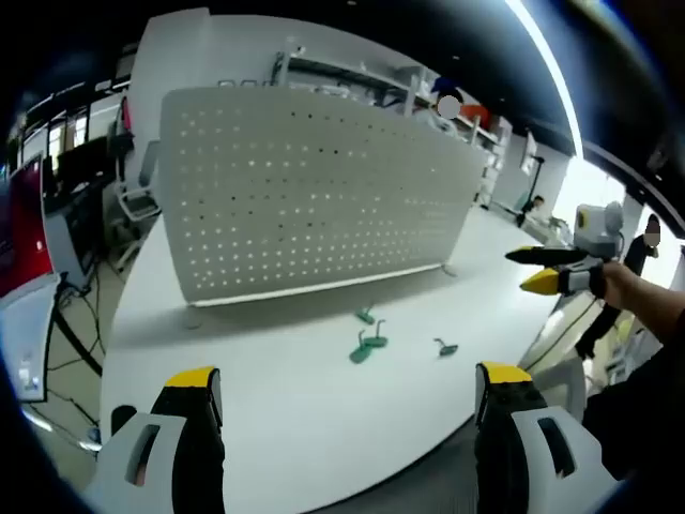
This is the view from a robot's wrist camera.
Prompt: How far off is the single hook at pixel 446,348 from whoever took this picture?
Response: Approx. 37.7 cm

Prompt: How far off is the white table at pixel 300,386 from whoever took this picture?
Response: Approx. 29.4 cm

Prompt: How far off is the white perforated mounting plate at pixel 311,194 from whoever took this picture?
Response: Approx. 35.6 cm

